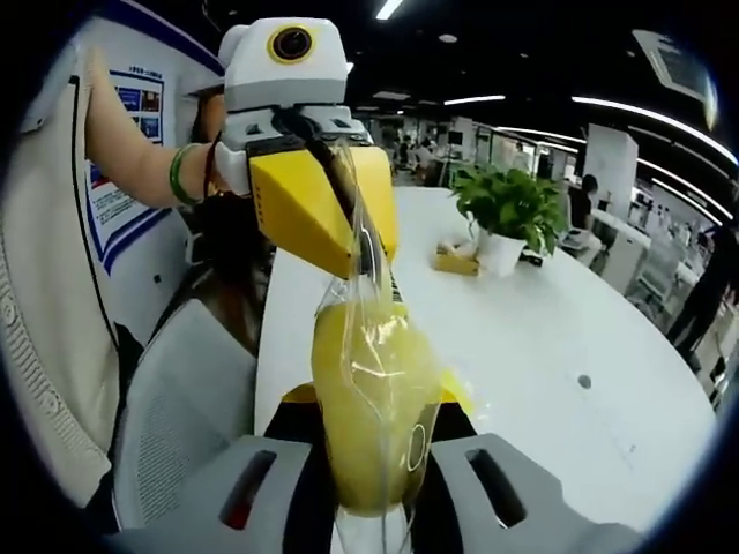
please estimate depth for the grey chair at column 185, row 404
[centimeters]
Approx. 20.9 centimeters
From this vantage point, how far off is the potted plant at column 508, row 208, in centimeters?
Approx. 51.7 centimeters
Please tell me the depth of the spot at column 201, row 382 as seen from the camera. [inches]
Approx. 10.0 inches
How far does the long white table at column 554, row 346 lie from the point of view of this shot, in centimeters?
Approx. 41.4 centimeters
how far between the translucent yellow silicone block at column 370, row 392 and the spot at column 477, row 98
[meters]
Approx. 6.109 meters
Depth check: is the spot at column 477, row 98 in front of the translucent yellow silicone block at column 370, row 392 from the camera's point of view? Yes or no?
No
